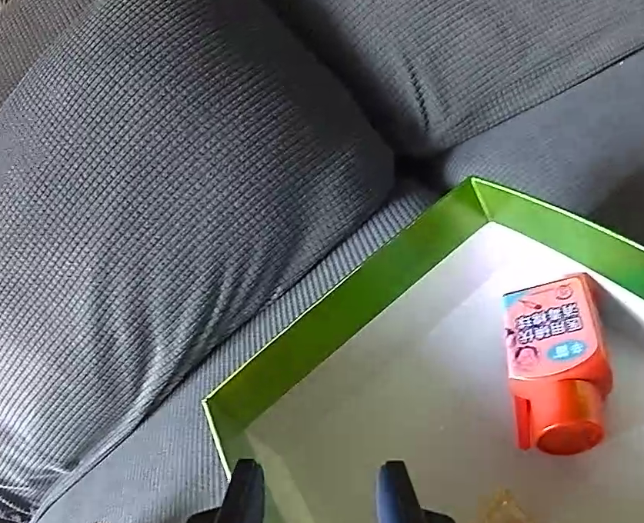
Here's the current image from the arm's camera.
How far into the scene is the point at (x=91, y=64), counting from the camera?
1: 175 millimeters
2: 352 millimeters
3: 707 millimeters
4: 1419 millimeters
2
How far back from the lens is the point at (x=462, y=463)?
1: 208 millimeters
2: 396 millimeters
1
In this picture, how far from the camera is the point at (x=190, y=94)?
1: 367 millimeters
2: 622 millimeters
1
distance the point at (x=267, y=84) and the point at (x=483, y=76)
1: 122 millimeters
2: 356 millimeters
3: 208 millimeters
3
